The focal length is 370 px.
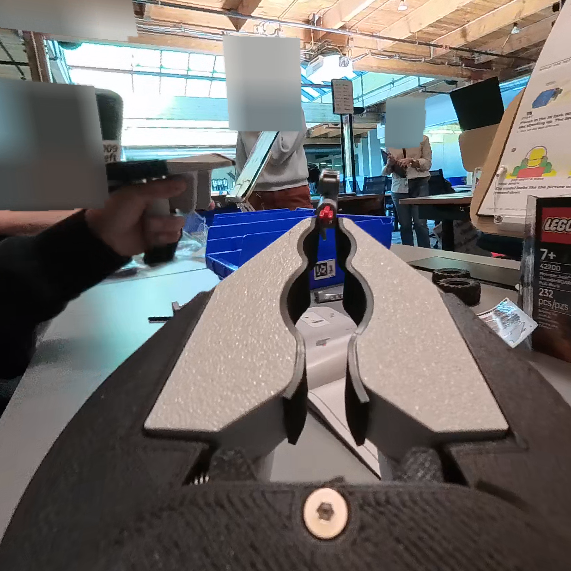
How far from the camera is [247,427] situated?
0.070 metres

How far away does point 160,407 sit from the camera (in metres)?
0.072

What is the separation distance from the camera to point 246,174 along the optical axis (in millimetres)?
1527

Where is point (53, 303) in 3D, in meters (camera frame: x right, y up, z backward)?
(-0.246, -0.015, -0.439)

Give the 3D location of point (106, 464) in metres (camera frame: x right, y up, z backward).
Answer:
(-0.027, -0.027, -0.065)

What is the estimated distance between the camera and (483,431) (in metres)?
0.063

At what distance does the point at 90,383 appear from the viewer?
370mm

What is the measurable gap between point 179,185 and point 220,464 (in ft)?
1.232

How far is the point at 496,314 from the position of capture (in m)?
0.389

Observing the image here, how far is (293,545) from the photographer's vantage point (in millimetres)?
50

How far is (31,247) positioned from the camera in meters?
0.423

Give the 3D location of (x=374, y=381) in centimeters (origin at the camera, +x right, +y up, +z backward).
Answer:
(1.8, -1.8, -7.2)

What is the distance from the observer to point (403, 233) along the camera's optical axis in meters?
3.207
